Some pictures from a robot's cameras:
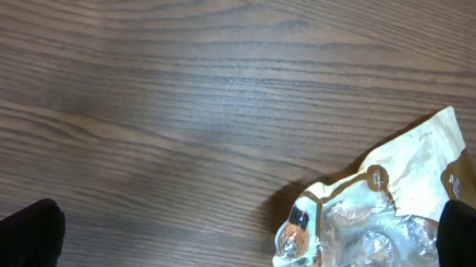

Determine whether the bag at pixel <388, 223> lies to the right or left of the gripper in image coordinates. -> right
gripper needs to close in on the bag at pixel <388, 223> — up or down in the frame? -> down
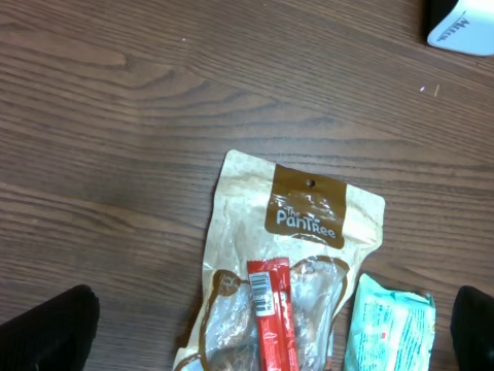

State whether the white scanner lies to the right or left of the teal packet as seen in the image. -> right
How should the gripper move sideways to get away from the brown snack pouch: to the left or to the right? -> left
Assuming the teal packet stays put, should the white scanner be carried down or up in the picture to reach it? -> down
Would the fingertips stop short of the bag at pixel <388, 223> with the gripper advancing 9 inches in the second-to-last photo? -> nope
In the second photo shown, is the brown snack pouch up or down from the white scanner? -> down
